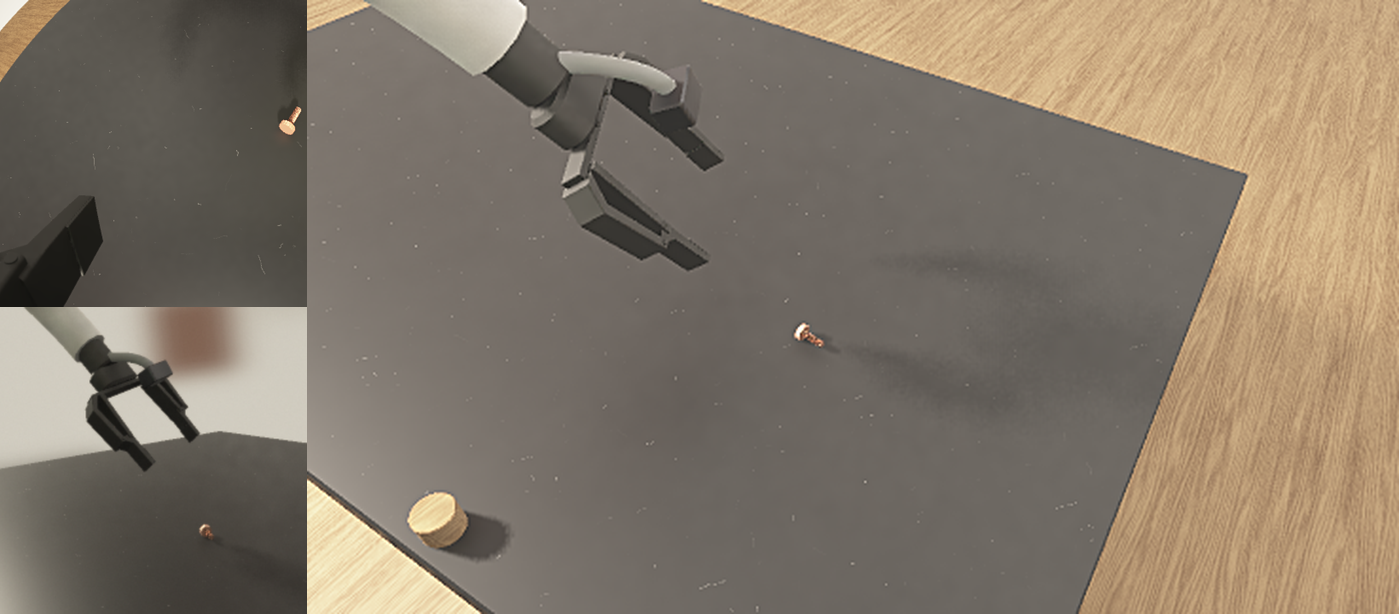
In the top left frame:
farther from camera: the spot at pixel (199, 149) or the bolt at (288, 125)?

The spot at pixel (199, 149).

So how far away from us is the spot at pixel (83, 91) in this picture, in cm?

Roughly 28.5cm.

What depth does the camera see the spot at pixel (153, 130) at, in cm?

Roughly 23.0cm.

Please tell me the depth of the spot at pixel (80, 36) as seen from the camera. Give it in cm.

Roughly 33.9cm.

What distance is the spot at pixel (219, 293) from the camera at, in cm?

Roughly 16.0cm.

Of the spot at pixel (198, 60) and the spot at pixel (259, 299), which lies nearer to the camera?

The spot at pixel (259, 299).

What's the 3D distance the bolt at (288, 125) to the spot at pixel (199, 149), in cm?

Roughly 8.2cm.

